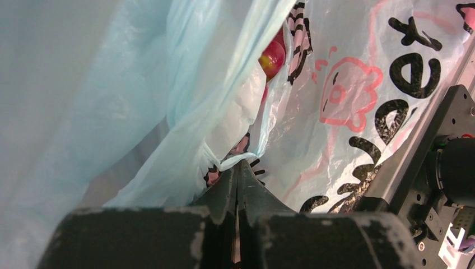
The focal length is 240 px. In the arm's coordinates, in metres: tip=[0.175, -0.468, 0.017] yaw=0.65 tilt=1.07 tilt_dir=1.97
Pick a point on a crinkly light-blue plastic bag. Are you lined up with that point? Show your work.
Crinkly light-blue plastic bag: at (83, 105)
Where the gripper would land if it went straight down: (236, 165)
Error right in the image ≈ -0.085 m
Error up in the image ≈ 0.031 m
Image right, in the arm's axes = (cos(yaw), sin(yaw)) = (cos(0.65), sin(0.65)) = (0.796, 0.605)
Image up, in the arm's axes = (-sin(yaw), cos(yaw)) = (-0.605, 0.796)
Move = error right · image right + error up · image up = -0.085 · (0.796, 0.605) + 0.031 · (-0.605, 0.796) = (-0.086, -0.027) m
Goal = tip + move = (0.175, -0.468) + (-0.086, -0.027) = (0.089, -0.495) m
Length of the move = √((-0.086)² + (-0.027)²) = 0.090 m
Lined up (within 0.02 m)? 0.090 ≥ 0.02, so no
